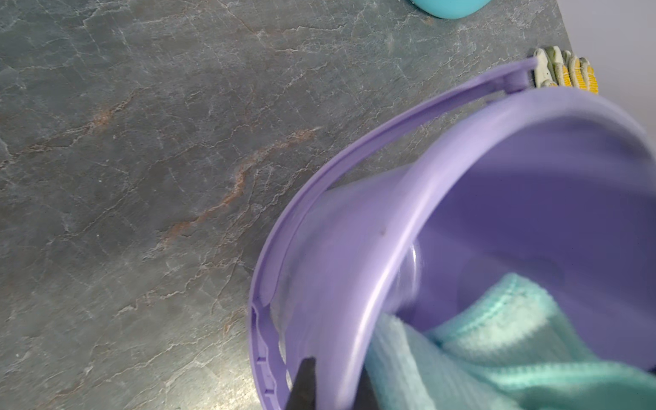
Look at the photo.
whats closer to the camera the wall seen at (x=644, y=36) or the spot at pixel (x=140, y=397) The spot at pixel (x=140, y=397)
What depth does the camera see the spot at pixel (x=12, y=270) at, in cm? 19.5cm
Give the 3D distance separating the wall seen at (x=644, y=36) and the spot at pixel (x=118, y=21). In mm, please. 697mm
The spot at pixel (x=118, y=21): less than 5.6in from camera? No
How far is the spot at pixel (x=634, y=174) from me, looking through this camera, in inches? 4.4in
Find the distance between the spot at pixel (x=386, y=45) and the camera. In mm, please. 348mm
